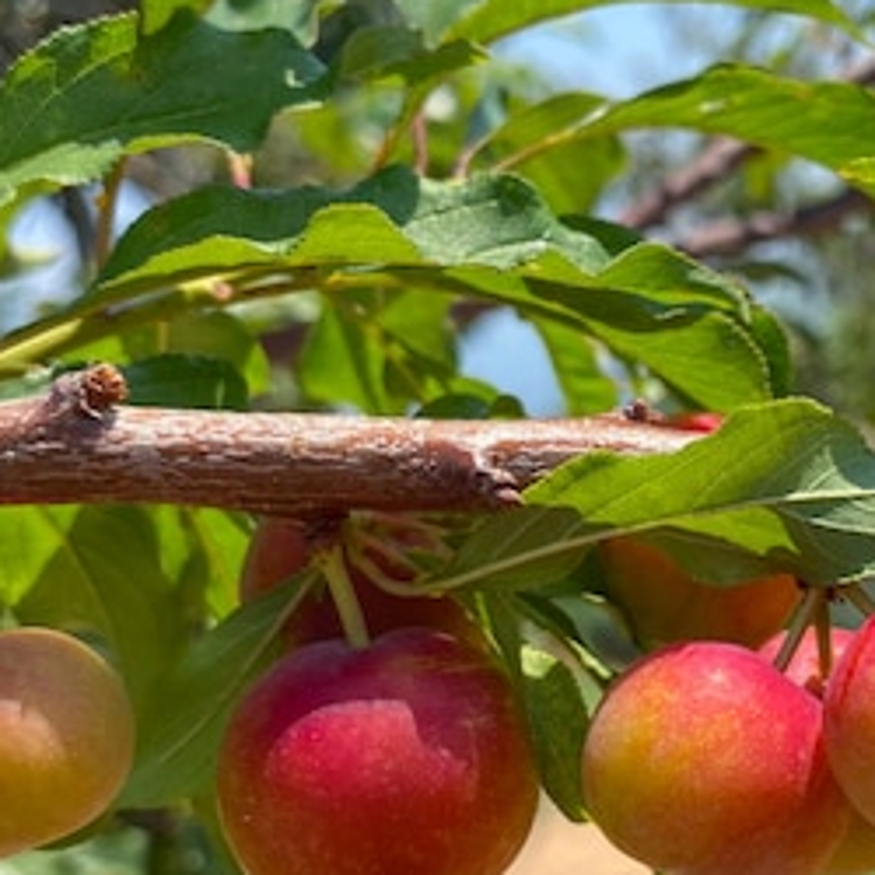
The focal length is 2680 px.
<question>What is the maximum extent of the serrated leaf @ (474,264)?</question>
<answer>approximately 0.090 metres</answer>
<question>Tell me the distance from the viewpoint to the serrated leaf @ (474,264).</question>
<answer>approximately 0.360 metres</answer>
